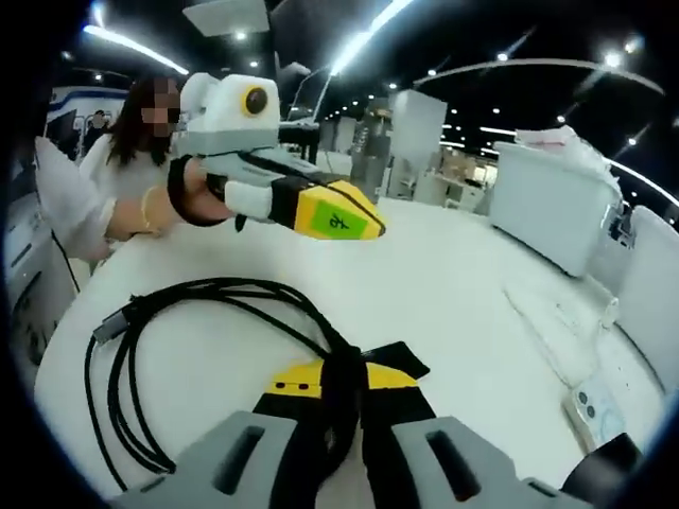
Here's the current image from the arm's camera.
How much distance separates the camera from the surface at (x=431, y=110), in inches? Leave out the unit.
163.0
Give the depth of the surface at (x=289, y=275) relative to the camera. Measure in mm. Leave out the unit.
208
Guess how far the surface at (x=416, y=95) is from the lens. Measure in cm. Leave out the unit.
399.5
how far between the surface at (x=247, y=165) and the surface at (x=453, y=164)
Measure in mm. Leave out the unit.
4484
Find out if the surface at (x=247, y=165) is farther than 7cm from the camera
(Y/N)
Y.
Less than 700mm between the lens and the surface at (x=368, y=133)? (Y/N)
Y.
